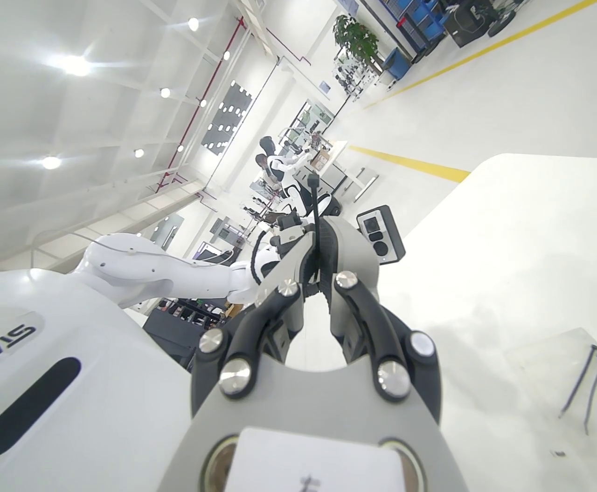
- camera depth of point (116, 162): 4.8 meters.
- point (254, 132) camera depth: 6.4 meters.
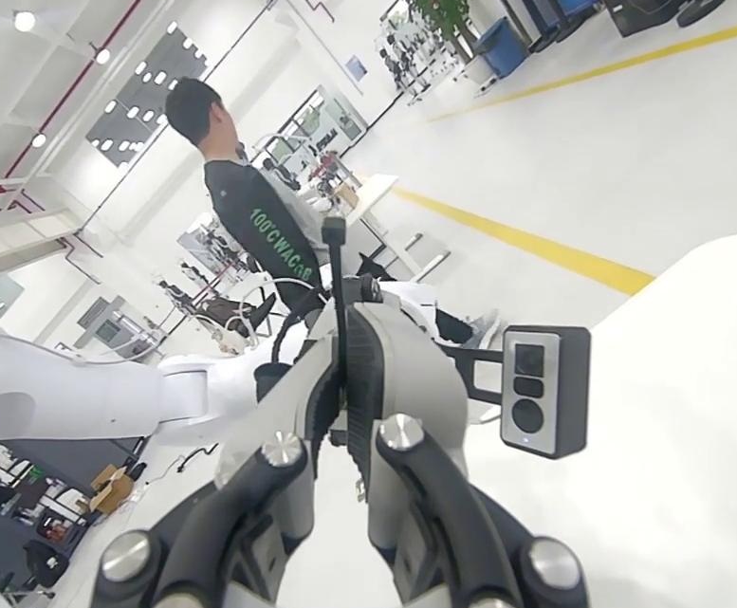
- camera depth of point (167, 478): 3.6 meters.
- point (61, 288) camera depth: 5.9 meters.
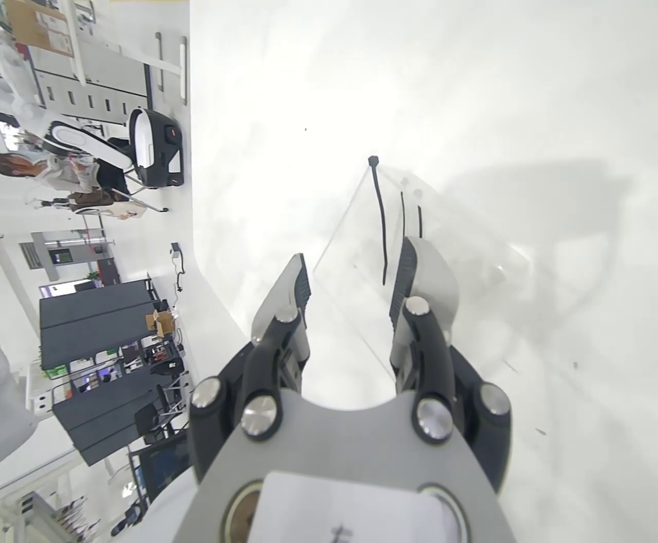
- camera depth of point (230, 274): 0.4 meters.
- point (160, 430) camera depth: 3.5 meters.
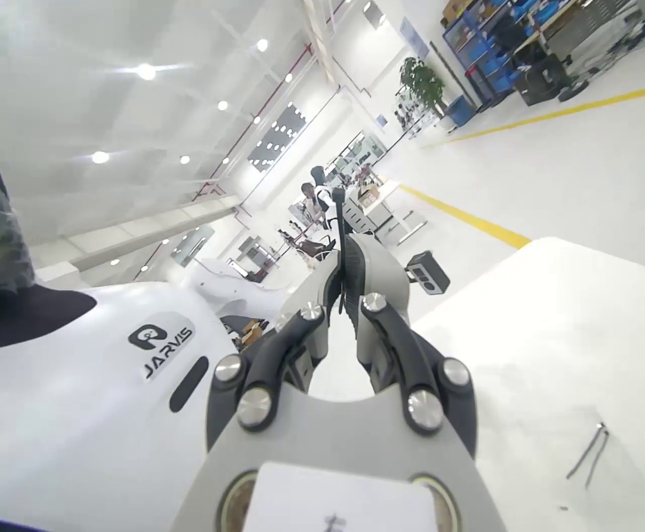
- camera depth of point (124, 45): 3.3 meters.
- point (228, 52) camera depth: 4.6 meters.
